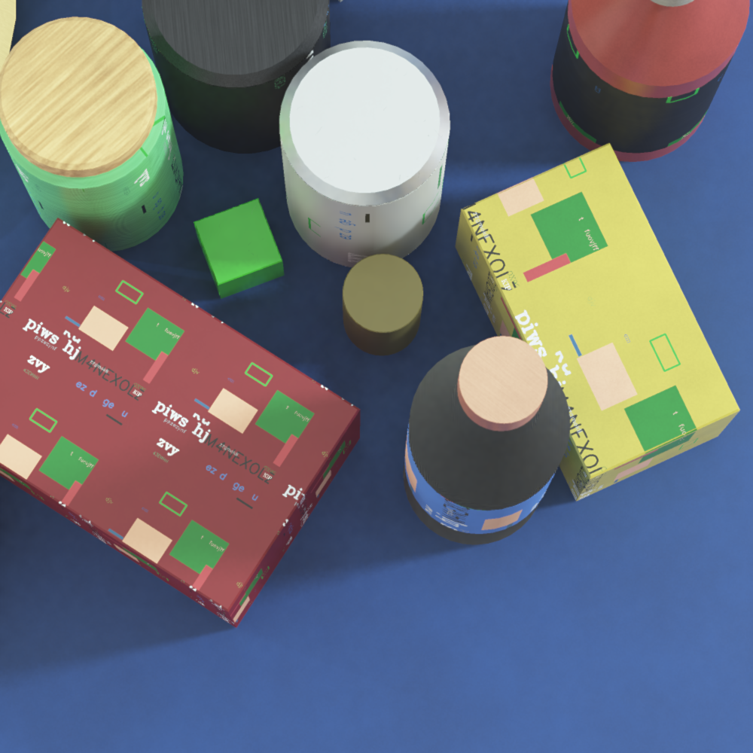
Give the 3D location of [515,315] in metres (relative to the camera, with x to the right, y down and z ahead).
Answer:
(0.056, -0.024, 1.091)

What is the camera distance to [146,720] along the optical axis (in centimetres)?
113.1

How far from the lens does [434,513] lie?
42.96 inches

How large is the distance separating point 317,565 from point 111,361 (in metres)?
0.133

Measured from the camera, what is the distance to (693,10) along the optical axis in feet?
3.395

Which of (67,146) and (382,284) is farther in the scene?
(382,284)

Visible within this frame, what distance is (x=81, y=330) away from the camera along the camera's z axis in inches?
42.61

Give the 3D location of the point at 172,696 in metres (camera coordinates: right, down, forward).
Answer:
(-0.085, 0.133, 1.133)

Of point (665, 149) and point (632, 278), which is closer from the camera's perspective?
point (632, 278)

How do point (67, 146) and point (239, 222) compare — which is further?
point (239, 222)

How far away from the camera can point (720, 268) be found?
3.827 feet

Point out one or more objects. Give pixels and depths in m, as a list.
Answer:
- bottle (484, 440): 0.961 m
- jar (91, 131): 1.034 m

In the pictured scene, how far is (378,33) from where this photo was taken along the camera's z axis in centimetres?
118.3

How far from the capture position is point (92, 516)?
3.508ft

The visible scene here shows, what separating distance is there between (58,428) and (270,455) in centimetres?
8.5

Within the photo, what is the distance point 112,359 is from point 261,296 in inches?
4.07

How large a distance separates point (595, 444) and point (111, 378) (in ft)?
0.636

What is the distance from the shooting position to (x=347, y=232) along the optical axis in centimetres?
109.6
